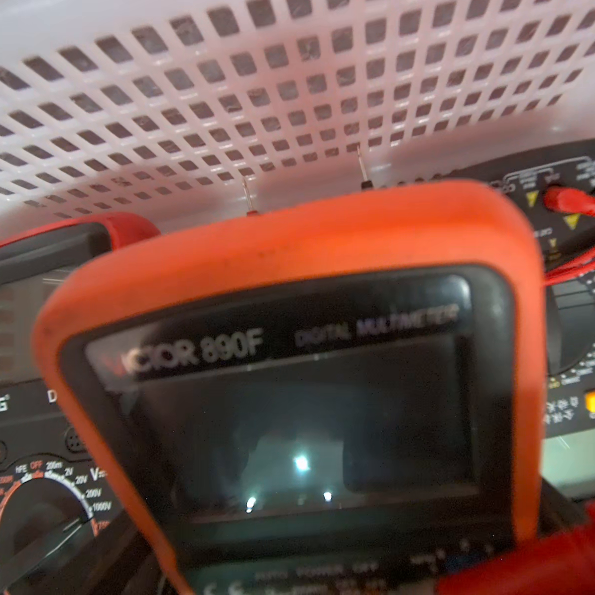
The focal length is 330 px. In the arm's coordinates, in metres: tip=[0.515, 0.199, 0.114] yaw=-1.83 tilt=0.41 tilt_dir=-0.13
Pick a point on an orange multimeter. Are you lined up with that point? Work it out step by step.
Orange multimeter: at (314, 309)
Where the gripper would land: (347, 482)
Error right in the image: about -0.003 m
Error up in the image: about 0.051 m
Image right, in the arm's axes = (cos(yaw), sin(yaw)) = (cos(-1.83), sin(-1.83)) = (-0.256, -0.967)
Image up, in the arm's axes = (-sin(yaw), cos(yaw)) = (0.967, -0.256)
Move = error right * image right + error up * image up = -0.003 * (-0.256, -0.967) + 0.051 * (0.967, -0.256) = (0.050, -0.010) m
Target = tip + move = (0.515, 0.199) + (0.050, -0.010) = (0.565, 0.189) m
Length of the move = sqrt(0.050^2 + (-0.010)^2) = 0.051 m
Lined up (within 0.02 m)? 0.051 >= 0.02, so no
